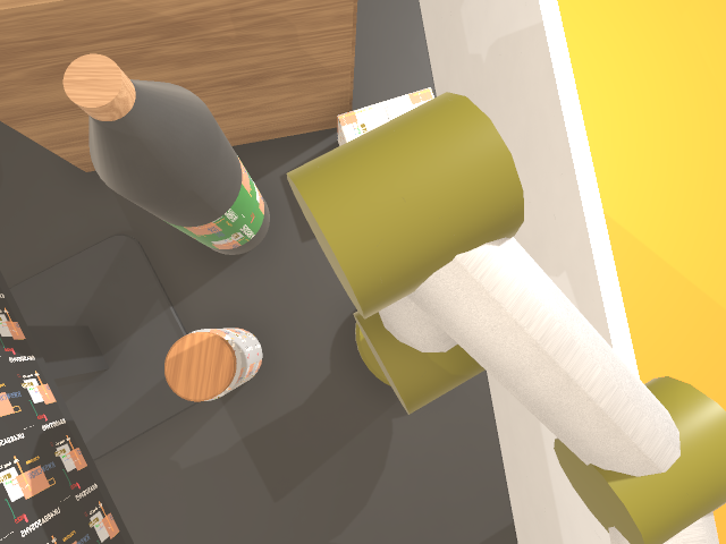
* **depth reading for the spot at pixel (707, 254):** 1335mm.
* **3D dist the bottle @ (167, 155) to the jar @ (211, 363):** 186mm.
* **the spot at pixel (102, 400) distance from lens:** 504mm.
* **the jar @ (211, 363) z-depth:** 391mm.
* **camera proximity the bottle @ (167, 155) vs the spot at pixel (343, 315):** The bottle @ (167, 155).
